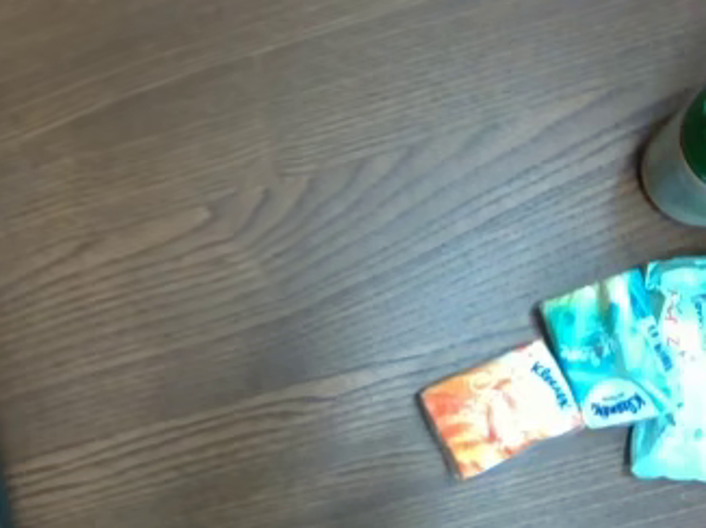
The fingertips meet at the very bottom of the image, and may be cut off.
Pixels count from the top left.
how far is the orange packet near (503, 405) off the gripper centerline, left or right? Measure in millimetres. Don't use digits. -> right one hundred six millimetres
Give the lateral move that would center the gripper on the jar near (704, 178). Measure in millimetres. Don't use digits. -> right two hundred two millimetres
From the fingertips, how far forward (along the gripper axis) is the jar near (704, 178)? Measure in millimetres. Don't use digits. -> two hundred sixty-nine millimetres
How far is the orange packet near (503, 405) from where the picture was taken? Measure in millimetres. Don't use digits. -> three hundred seventy-five millimetres
